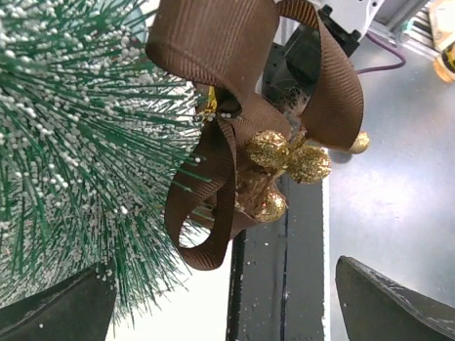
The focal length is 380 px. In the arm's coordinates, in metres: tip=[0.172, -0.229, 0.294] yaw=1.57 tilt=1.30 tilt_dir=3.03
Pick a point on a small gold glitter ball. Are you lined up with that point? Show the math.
Small gold glitter ball: pixel (267, 149)
Where the gripper would land if it went straight down: (128, 339)
Error right in the picture ~ 0.005 m
Error up in the picture ~ 0.036 m
Picture right, in the arm's axes = (cos(yaw), sin(yaw)) = (cos(1.57), sin(1.57)) = (0.001, 1.000)
Picture up, in the arm's axes = (-sin(yaw), cos(yaw)) = (-1.000, 0.001)
Move = error right * picture right + error up * picture up = 0.005 * (0.001, 1.000) + 0.036 * (-1.000, 0.001) = (-0.036, 0.005) m
Goal = tip + move = (0.172, -0.229) + (-0.036, 0.005) = (0.136, -0.224) m
Length of the move = sqrt((-0.036)**2 + 0.005**2) = 0.036 m
Lined up (within 0.02 m)? 0.036 >= 0.02, so no
